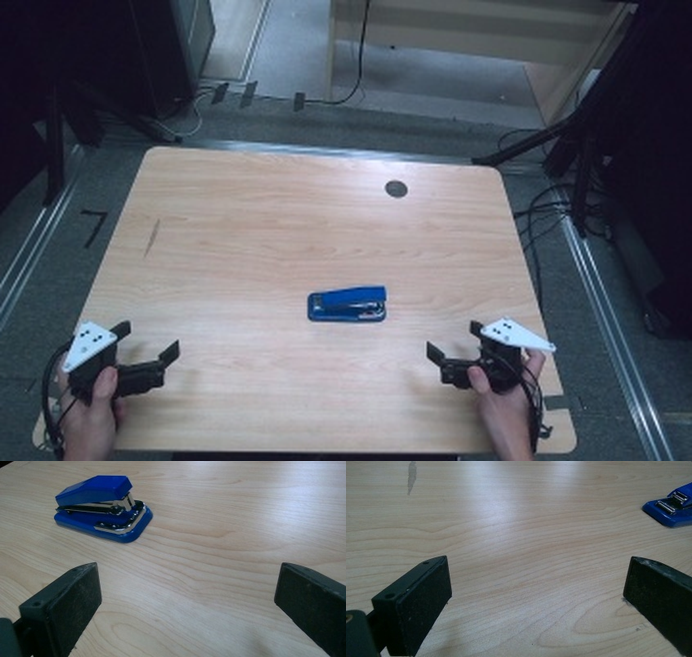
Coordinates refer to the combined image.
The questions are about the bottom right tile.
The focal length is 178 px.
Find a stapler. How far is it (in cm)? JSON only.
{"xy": [672, 506], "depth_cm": 23.4}
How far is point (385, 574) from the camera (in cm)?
12.6
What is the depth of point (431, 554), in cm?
14.4
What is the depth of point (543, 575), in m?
0.15
